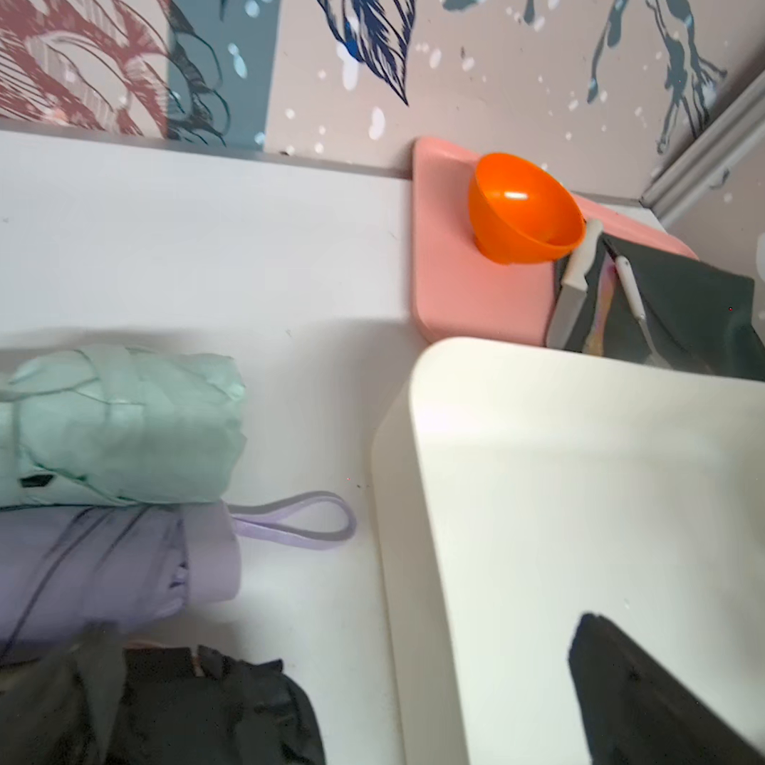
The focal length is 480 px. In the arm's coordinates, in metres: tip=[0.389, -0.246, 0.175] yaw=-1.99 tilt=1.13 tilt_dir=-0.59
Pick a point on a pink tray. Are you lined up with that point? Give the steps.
Pink tray: at (477, 297)
Where the gripper would land, going straight down: (245, 686)
Offset right in the image: about 0.176 m
Offset up in the image: about 0.280 m
Image right, in the arm's axes = (cos(yaw), sin(yaw)) = (cos(-1.99), sin(-1.99)) = (-0.407, -0.913)
Image up, in the arm's axes = (-sin(yaw), cos(yaw)) = (0.913, -0.407)
Move = offset right * image right + offset up * image up = 0.176 * (-0.407, -0.913) + 0.280 * (0.913, -0.407) = (0.184, -0.275) m
Goal = tip + move = (0.389, -0.246) + (0.184, -0.275) = (0.573, -0.521) m
Distance to move = sqrt(0.184^2 + (-0.275)^2) = 0.331 m
Lined up (within 0.02 m)? 0.331 >= 0.02, so no
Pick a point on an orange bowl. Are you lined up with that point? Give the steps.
Orange bowl: at (524, 211)
Where the gripper would land, going straight down: (245, 686)
Offset right in the image: about 0.221 m
Offset up in the image: about 0.367 m
Image right, in the arm's axes = (cos(yaw), sin(yaw)) = (cos(-1.99), sin(-1.99)) = (-0.407, -0.913)
Image up, in the arm's axes = (-sin(yaw), cos(yaw)) = (0.913, -0.407)
Move = offset right * image right + offset up * image up = 0.221 * (-0.407, -0.913) + 0.367 * (0.913, -0.407) = (0.245, -0.351) m
Goal = tip + move = (0.389, -0.246) + (0.245, -0.351) = (0.634, -0.597) m
Distance to move = sqrt(0.245^2 + (-0.351)^2) = 0.428 m
Lined up (within 0.02 m)? 0.428 >= 0.02, so no
